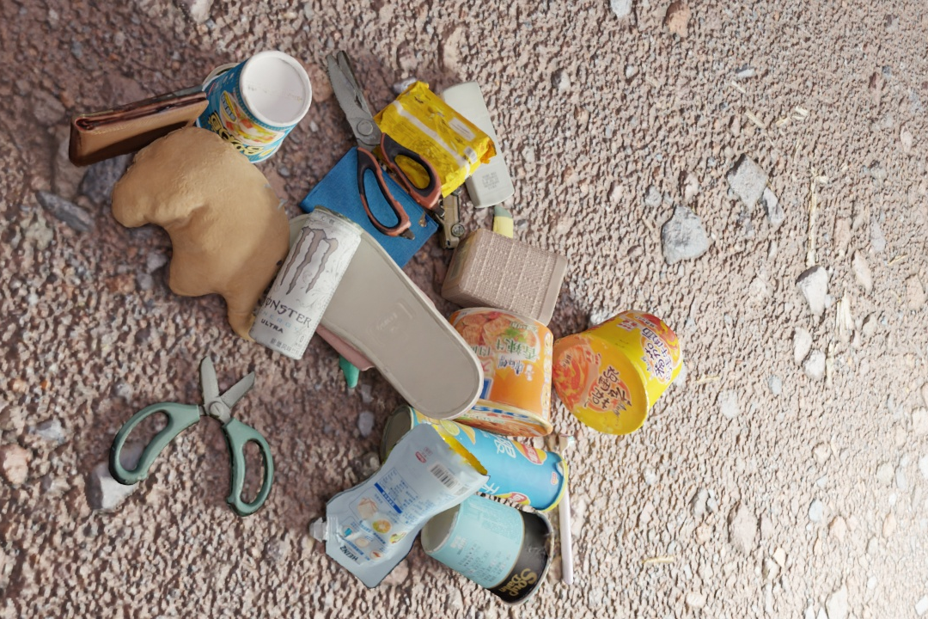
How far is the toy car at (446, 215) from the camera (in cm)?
92.0
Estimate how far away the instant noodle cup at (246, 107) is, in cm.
76.7
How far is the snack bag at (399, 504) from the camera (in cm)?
83.5
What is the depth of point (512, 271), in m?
0.870
